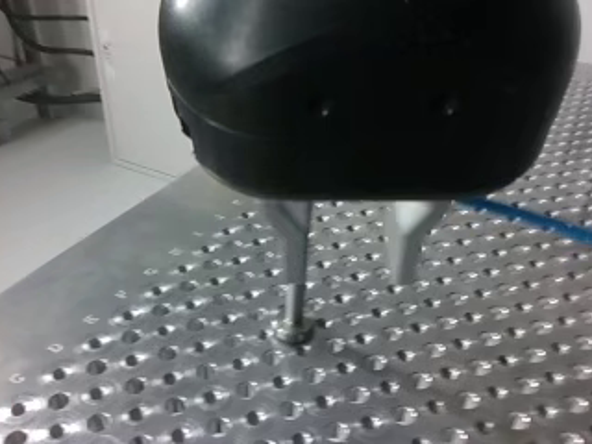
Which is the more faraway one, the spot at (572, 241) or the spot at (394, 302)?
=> The spot at (572, 241)
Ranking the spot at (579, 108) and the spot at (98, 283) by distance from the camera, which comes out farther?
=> The spot at (579, 108)
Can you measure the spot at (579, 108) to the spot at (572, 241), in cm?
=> 23.2 cm
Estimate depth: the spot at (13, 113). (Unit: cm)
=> 194.6 cm
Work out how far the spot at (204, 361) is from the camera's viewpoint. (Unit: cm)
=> 24.0 cm
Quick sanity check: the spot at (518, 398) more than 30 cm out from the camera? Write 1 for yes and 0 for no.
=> 0
